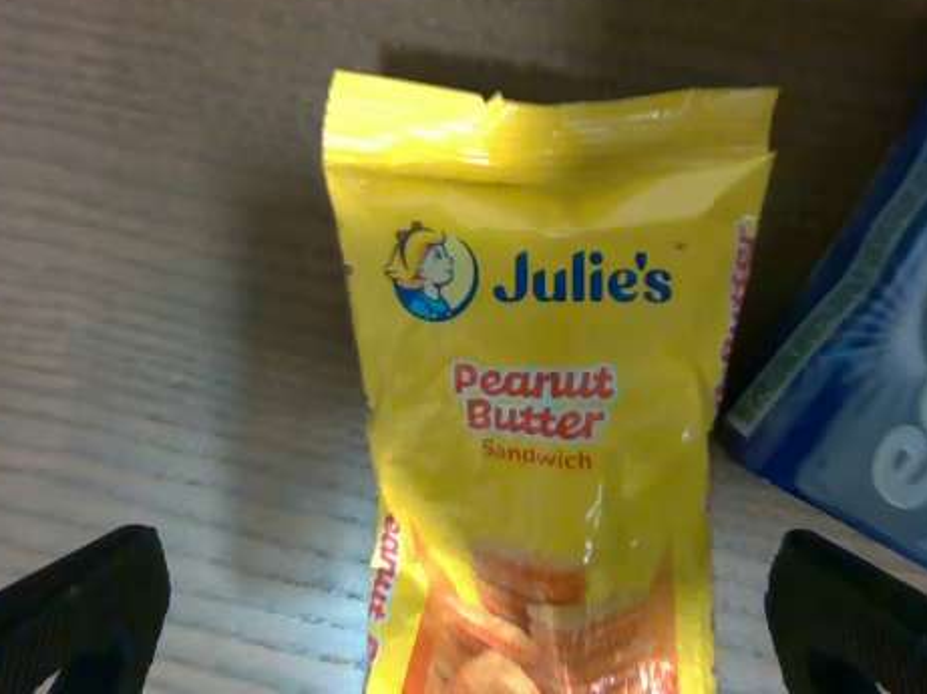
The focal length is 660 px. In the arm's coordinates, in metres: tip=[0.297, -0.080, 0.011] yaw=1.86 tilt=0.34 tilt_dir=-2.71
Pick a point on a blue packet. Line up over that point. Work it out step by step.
Blue packet: at (909, 411)
Spot straight below the gripper: (455, 564)
Offset right in the picture ≈ 0.061 m
Offset up in the picture ≈ 0.025 m
Picture right, in the arm's axes = (cos(yaw), sin(yaw)) = (cos(1.86), sin(1.86)) = (-0.285, 0.958)
Picture up, in the arm's axes = (-sin(yaw), cos(yaw)) = (-0.958, -0.285)
Move = offset right × picture right + offset up × picture up = 0.061 × (-0.285, 0.958) + 0.025 × (-0.958, -0.285) = (-0.041, 0.051) m
Target = tip + move = (0.297, -0.080) + (-0.041, 0.051) = (0.256, -0.029) m
Length of the move = √((-0.041)² + 0.051²) = 0.065 m
Lined up to begin with (within 0.02 m)? 0.065 ≥ 0.02, so no
